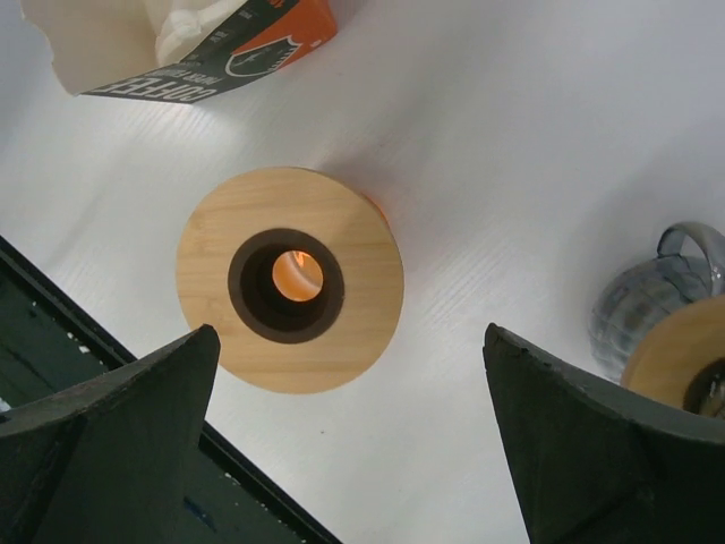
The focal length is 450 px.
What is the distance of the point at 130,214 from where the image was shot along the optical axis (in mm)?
381

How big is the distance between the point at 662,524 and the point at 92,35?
1.020 feet

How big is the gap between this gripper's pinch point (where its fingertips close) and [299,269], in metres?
0.115

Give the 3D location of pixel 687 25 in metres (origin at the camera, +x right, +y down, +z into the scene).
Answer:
(0.213, -0.164, 0.289)

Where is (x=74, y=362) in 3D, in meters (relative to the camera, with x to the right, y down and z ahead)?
(-0.278, 0.083, 0.424)

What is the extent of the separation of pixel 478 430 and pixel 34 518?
366 millimetres

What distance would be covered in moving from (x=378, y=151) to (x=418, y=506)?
32.1cm

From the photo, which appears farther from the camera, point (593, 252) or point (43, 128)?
point (43, 128)

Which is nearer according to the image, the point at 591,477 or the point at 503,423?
the point at 591,477

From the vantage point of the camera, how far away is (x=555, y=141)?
0.318 metres

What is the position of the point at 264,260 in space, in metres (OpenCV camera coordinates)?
(-0.052, -0.008, 0.236)

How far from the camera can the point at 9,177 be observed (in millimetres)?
389

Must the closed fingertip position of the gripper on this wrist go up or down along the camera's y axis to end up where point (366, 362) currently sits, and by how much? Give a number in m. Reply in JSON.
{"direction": "down", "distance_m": 0.024}

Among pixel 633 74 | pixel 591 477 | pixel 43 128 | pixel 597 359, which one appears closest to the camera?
pixel 591 477

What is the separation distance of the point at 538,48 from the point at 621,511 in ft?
1.030

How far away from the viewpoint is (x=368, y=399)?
39.2 cm

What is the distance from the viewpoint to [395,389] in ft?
1.265

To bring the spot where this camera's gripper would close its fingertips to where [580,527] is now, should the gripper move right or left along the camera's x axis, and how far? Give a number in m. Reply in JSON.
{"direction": "right", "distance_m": 0.047}

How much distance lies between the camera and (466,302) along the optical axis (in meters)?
0.357

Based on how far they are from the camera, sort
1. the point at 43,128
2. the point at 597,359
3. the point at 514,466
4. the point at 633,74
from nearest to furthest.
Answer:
the point at 514,466
the point at 633,74
the point at 597,359
the point at 43,128

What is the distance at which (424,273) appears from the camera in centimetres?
35.6

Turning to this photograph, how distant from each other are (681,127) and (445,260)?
0.186m

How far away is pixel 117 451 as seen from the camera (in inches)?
3.33

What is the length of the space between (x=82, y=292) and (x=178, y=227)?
0.122 metres

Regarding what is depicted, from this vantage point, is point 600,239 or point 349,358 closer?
point 349,358

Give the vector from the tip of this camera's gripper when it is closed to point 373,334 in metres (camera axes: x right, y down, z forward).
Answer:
(0.009, 0.010, 0.076)

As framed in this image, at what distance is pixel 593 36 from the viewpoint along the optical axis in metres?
0.298
